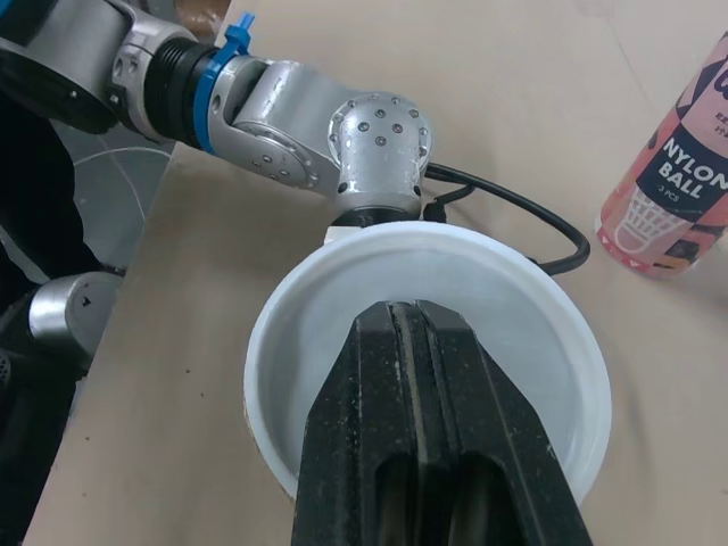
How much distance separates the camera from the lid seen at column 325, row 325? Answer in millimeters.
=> 94 millimeters
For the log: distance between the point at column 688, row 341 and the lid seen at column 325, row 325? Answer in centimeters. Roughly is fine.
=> 26 centimeters
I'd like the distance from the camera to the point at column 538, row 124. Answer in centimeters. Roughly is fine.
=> 35 centimeters
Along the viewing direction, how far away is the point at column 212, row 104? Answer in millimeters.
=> 229 millimeters
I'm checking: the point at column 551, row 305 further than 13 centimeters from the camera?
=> no
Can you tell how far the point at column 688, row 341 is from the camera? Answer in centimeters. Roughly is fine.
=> 26 centimeters
